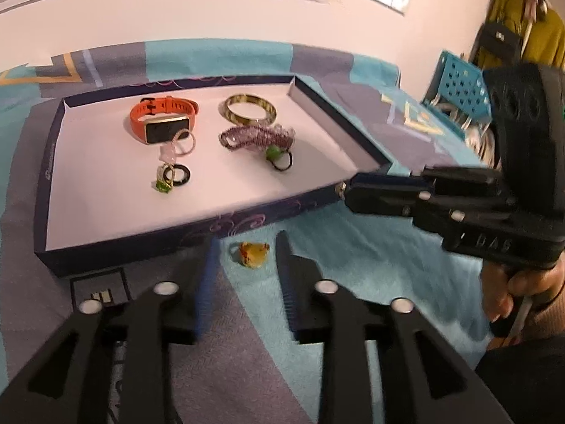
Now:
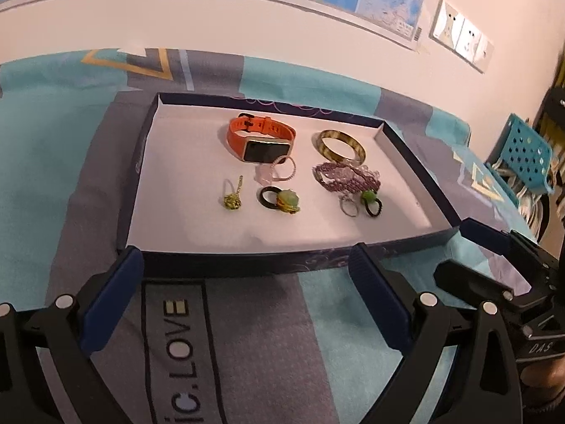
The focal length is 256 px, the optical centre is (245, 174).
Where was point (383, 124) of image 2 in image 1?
[294, 78]
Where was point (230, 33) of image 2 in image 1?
[128, 23]
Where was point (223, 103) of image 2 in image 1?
[124, 92]
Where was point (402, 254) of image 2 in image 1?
[325, 203]
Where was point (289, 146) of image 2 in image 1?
[188, 120]
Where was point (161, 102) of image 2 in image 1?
[67, 106]
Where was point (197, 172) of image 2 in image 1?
[105, 165]
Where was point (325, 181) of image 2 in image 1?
[232, 145]
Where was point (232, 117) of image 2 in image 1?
[135, 104]
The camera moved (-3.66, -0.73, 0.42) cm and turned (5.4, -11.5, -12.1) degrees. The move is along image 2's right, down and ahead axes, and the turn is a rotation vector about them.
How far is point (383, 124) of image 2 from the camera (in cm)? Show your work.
In image 1: (294, 78)
Lens distortion: too large to triangulate
Depth by eye ≈ 31.6 cm
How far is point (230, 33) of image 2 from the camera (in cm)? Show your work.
In image 1: (128, 23)
Lens distortion: too large to triangulate
Depth by eye ≈ 32.8 cm
